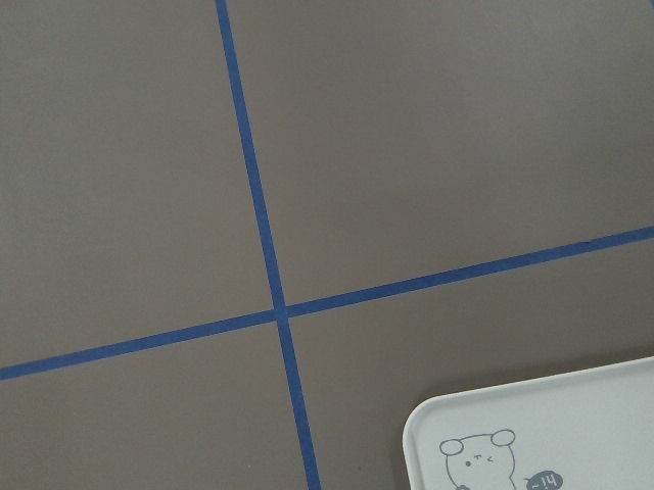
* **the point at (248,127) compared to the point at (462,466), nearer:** the point at (462,466)
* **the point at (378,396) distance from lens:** 38.4 cm
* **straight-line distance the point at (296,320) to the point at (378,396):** 9.1 cm
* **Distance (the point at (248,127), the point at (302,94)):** 5.8 cm
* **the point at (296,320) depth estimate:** 39.7 cm
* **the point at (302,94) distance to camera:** 43.4 cm
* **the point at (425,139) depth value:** 42.3 cm
